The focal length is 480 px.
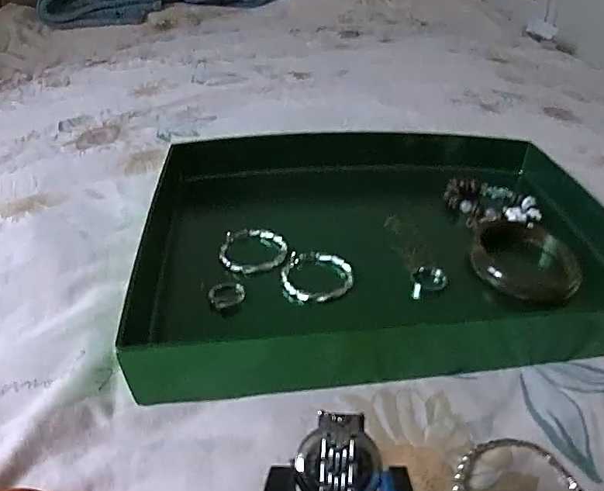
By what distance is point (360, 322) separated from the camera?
0.767 feet

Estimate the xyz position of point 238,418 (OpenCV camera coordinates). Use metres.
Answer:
(-0.027, 0.070, 0.186)

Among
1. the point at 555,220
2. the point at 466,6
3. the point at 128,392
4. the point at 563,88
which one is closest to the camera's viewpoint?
the point at 128,392

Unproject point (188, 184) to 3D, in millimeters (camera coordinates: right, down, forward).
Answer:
(-86, -49, 359)

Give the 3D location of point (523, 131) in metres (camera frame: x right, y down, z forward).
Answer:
(0.241, -0.139, 0.486)

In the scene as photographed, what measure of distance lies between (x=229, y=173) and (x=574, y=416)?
292 millimetres

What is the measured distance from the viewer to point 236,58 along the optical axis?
0.79 meters

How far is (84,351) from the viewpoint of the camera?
216 mm

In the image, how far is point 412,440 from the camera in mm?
176

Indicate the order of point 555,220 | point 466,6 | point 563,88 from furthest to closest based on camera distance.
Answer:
point 466,6, point 563,88, point 555,220

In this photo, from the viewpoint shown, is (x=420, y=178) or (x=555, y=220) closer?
(x=555, y=220)

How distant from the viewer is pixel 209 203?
336 millimetres

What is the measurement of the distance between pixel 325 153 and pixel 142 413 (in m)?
0.25

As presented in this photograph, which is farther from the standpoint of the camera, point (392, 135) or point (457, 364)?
point (392, 135)

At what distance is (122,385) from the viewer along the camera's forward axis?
20.2cm

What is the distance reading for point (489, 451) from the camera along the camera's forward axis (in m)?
0.17

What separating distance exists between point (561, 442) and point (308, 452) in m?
0.13

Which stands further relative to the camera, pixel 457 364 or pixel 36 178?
pixel 36 178

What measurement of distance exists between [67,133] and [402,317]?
467mm

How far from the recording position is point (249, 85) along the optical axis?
2.011 ft

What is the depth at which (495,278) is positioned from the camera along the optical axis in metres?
0.26

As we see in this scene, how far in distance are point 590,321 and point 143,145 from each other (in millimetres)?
405

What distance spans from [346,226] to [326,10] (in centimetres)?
113.5
